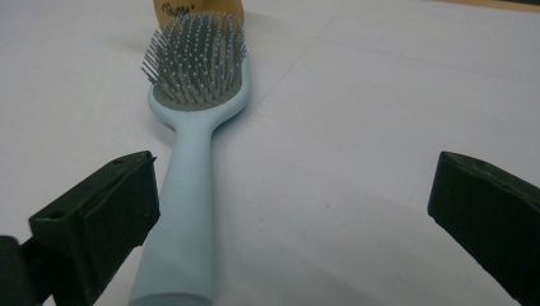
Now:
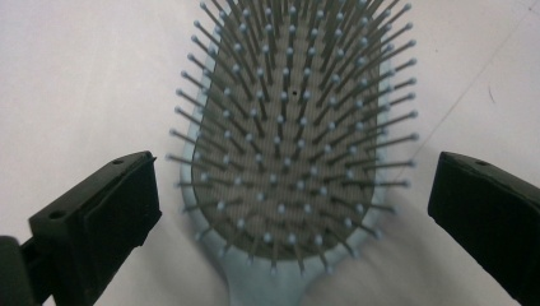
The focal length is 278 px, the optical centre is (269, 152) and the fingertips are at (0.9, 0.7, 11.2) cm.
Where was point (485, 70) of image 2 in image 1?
[301, 58]
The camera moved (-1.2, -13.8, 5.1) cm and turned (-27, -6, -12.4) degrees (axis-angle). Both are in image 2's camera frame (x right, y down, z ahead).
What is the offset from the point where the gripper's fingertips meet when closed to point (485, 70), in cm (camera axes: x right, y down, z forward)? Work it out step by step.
Same point in image 1: (301, 58)
Lens distortion: small
Without the rotation = (301, 58) rotated by (27, 6, 12.4) degrees = (393, -119)
Parallax in y = -119 - 70 = -189 px
Pixels from centre = -119 - 152 = -271 px
Depth = (focal length * move down - pixels from centre * move ahead) / parallax = (278 * (-13.8) - (-271) * 5.1) / (-189) = (-3836.4 - (-1382.1)) / (-189) = -2454.3 / (-189) = 13.0 cm
Right of the camera = (x - centre x) * depth / focal length = (485 - 269) * 13.0 / 278 = 10.1 cm
Down from the camera = (y - centre y) * depth / focal length = (70 - 152) * 13.0 / 278 = -3.8 cm
Offset = (right, down, depth) - fingertips = (10.1, -3.8, 13.0) - (0.9, 0.7, 11.2) = (9.2, -4.5, 1.8) cm
Would closing now pinch that exact spot? no
